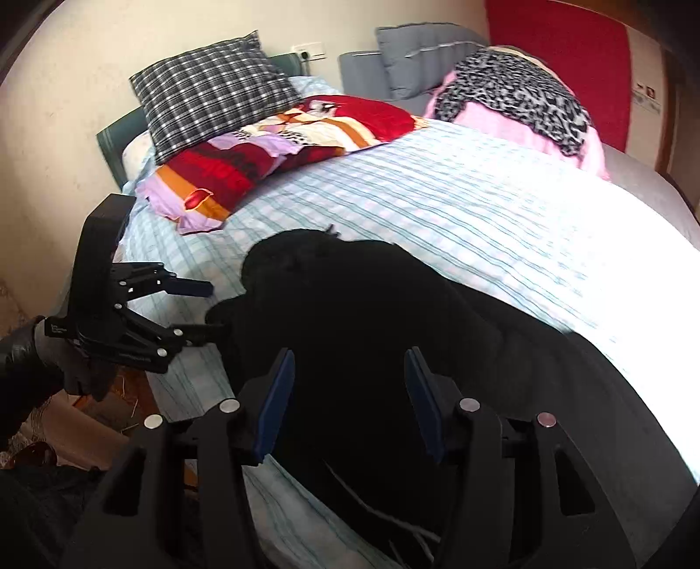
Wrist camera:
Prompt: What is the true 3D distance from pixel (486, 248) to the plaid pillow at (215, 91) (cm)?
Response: 72.4 centimetres

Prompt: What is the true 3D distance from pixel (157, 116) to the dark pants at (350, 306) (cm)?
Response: 71.1 centimetres

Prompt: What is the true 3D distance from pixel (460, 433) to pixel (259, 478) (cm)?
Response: 16.1 centimetres

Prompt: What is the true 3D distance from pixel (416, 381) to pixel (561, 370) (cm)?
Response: 16.7 centimetres

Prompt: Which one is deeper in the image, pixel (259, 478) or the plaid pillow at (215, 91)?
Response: The plaid pillow at (215, 91)

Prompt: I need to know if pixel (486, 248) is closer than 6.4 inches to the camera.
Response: No

